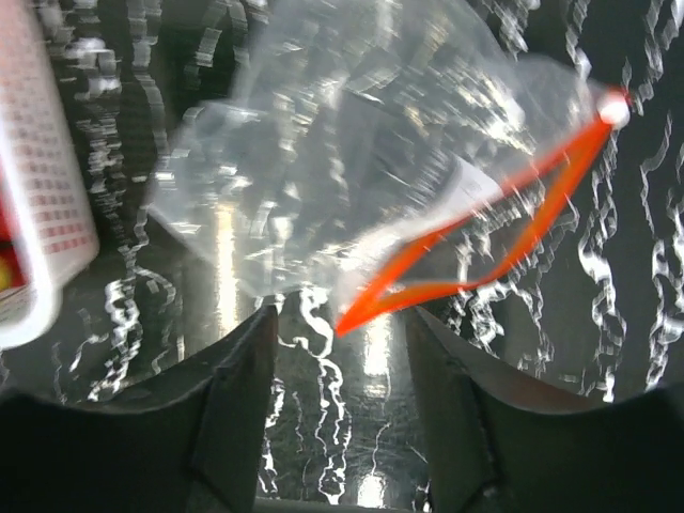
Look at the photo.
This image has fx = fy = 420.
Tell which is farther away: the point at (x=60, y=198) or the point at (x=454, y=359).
the point at (x=60, y=198)

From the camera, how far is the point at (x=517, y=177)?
roughly 0.313 m

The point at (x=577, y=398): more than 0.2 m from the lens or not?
nope

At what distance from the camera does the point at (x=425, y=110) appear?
roughly 0.309 m

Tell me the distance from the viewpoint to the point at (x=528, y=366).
roughly 0.341 m

